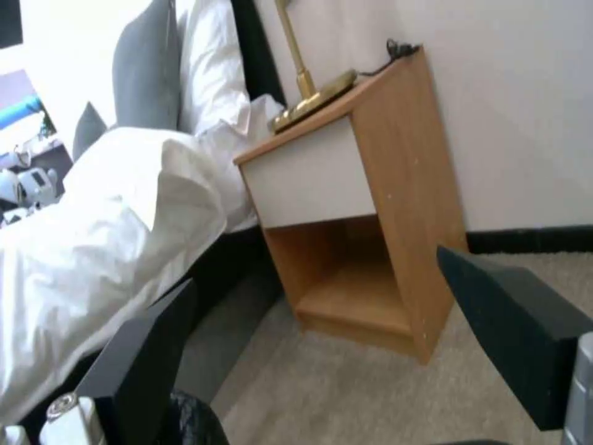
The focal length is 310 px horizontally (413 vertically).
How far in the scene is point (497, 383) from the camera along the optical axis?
52.7cm

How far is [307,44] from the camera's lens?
920mm

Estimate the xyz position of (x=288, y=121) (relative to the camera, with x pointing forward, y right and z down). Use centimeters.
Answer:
(66.8, -1.8, -16.1)

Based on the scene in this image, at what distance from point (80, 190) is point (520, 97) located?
95.6 cm

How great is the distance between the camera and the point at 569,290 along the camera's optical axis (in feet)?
1.943

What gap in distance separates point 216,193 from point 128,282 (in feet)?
0.775

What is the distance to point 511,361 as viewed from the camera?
89mm

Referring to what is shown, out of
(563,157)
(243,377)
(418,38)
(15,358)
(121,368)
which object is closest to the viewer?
(121,368)

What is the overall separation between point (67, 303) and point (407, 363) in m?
0.692

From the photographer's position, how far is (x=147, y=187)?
2.025 ft

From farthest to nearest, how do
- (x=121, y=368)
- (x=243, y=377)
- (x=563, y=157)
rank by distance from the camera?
(x=243, y=377) > (x=563, y=157) > (x=121, y=368)

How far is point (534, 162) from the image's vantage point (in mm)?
646

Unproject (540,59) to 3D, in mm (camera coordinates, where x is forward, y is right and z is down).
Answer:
(579, 467, -230)

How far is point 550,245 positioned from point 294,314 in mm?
637

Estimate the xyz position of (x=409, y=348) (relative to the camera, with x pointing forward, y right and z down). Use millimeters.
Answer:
(653, 242, 209)

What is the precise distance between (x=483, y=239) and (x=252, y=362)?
2.212 ft

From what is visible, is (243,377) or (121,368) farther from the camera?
(243,377)

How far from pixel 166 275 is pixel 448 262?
0.688 metres

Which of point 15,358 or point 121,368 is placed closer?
point 121,368

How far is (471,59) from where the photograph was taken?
25.69 inches

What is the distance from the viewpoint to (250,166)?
0.770 m

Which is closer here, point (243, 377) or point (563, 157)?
point (563, 157)

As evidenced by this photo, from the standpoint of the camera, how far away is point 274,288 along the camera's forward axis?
1.063 meters
